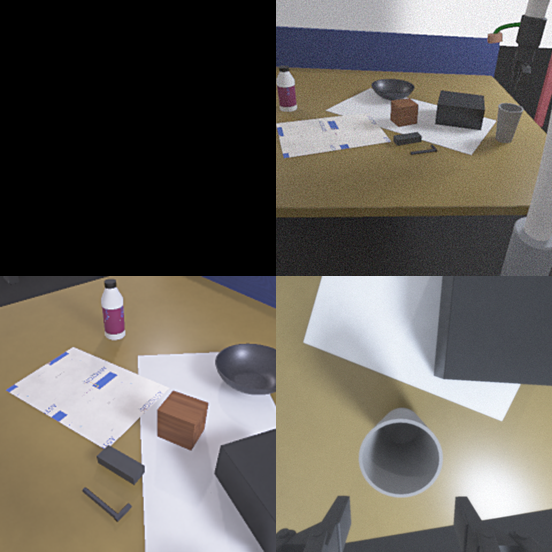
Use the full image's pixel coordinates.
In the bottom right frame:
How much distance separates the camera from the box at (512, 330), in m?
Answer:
0.209
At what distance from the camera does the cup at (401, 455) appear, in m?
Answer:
0.272
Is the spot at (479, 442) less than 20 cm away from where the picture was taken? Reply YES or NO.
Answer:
NO
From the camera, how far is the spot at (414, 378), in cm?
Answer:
28.7
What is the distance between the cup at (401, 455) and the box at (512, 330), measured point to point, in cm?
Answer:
17.5
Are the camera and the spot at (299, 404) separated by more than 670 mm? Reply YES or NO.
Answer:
NO
